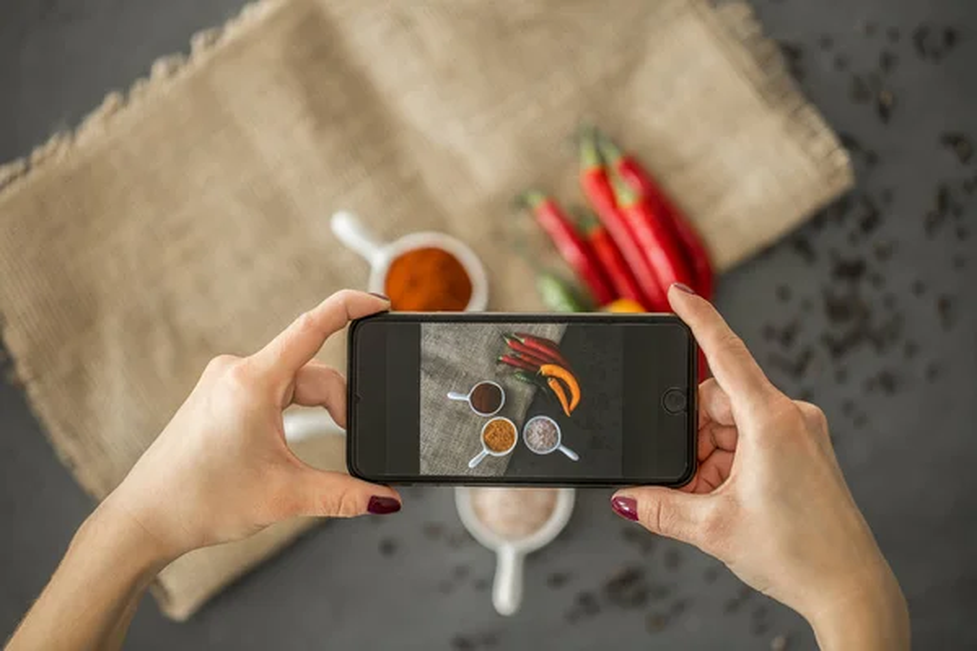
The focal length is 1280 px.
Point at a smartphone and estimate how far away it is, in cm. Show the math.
Pixel: (520, 401)
Endpoints: (350, 397), (692, 401)
Size in the image = sqrt((692 - 350)**2 + (401 - 397)**2) = 342 px
Real size ~ 14.6 cm
Distance from the camera = focal length * real size / size in the image = 1280 * 14.6 / 342 = 54.6 cm
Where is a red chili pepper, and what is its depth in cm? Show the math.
Pixel: (616, 222)
Endpoints: (580, 139), (660, 311)
Size in the image = sqrt((660 - 580)**2 + (311 - 139)**2) = 190 px
Real size ~ 10.4 cm
Distance from the camera = focal length * real size / size in the image = 1280 * 10.4 / 190 = 70.1 cm
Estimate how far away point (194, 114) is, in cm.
70.8
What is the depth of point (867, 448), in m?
0.718
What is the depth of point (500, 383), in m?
0.552
